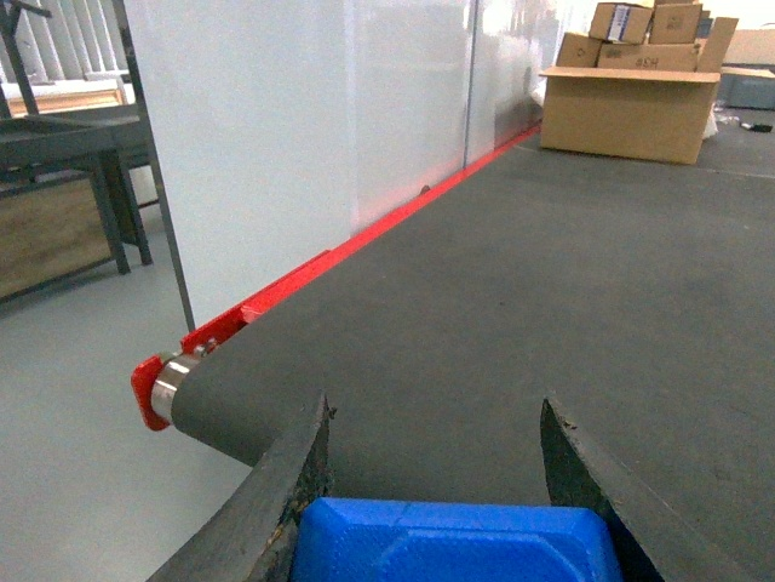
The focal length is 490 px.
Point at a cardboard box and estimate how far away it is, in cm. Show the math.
Pixel: (623, 23)
Endpoints: (594, 18), (648, 26)
Span in the image = √((648 - 594)² + (26 - 18)²) = 55 px
True span ≈ 14.5 cm
Distance from the camera = focal length · true span / span in the image = 490 · 14.5 / 55 = 129.2 cm
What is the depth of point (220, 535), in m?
0.063
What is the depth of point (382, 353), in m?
0.558
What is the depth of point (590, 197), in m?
1.084
